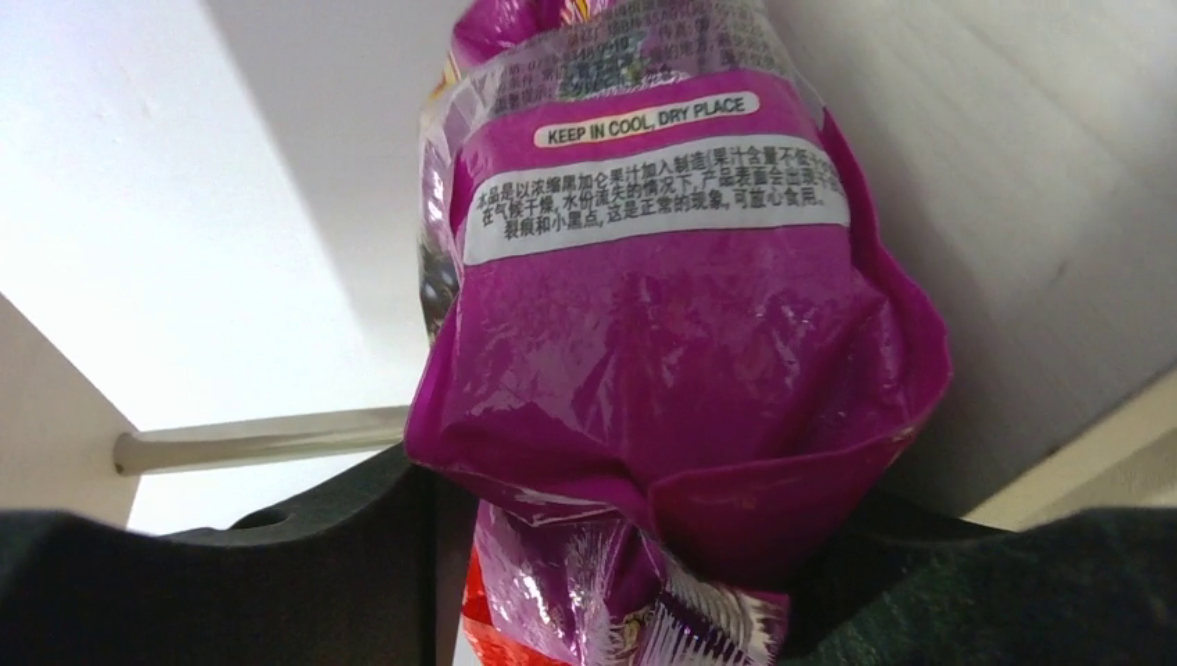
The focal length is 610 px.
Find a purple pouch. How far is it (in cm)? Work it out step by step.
Location: (684, 382)
Edges: (437, 331), (944, 331)
Span in the image = 944 − 437 = 507 px
Actual span ≈ 6.9 cm
Depth = focal length × actual span ÷ span in the image = 610 × 6.9 ÷ 507 = 8.3 cm
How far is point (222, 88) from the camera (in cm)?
30.3
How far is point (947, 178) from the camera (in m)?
0.082
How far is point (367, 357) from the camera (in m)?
0.495
